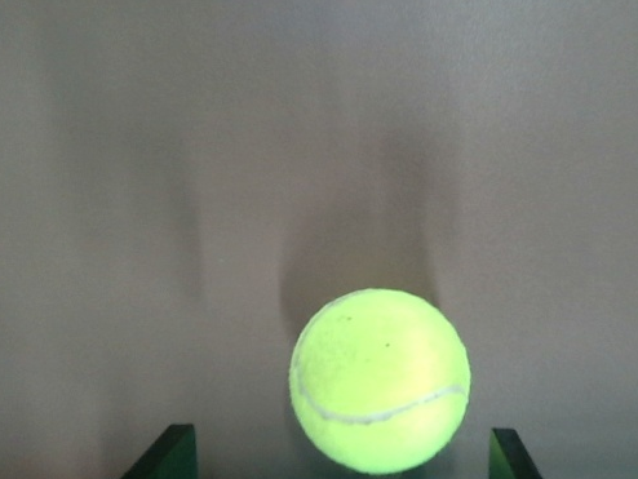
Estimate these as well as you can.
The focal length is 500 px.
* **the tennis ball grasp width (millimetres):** 59
